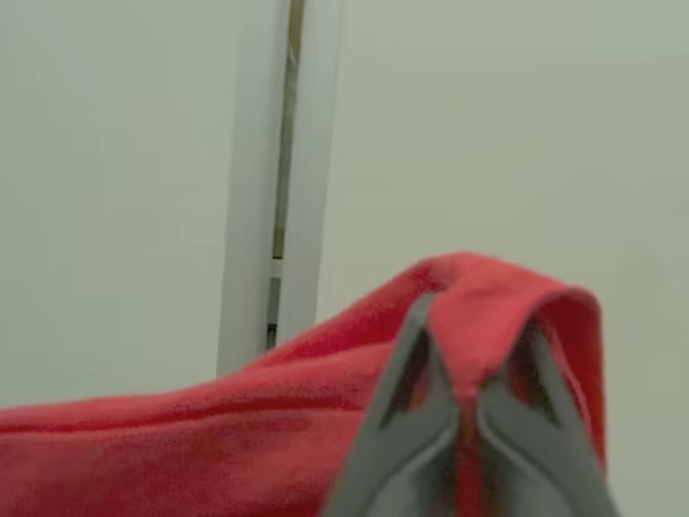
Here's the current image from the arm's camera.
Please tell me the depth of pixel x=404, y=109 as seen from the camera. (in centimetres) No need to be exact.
65 centimeters, roughly.
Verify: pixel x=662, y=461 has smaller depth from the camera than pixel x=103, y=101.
Yes
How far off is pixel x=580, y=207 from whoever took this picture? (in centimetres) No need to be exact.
About 63 centimeters from the camera.
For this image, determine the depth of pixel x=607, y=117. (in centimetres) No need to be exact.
I'd say 62 centimeters.
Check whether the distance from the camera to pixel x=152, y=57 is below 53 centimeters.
No
